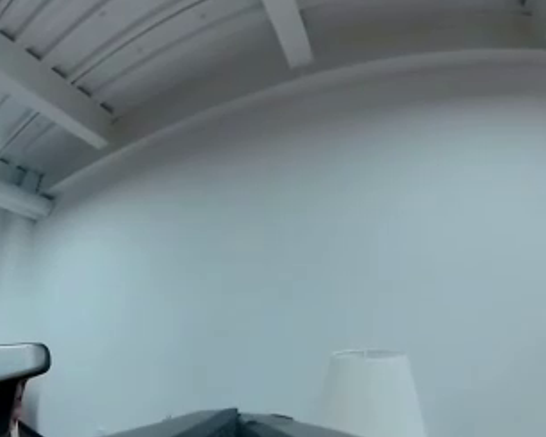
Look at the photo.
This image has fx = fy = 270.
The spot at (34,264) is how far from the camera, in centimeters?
211.3 cm

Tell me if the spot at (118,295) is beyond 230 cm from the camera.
no

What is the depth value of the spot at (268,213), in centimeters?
140.9 cm

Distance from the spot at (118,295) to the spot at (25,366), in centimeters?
172.3 cm

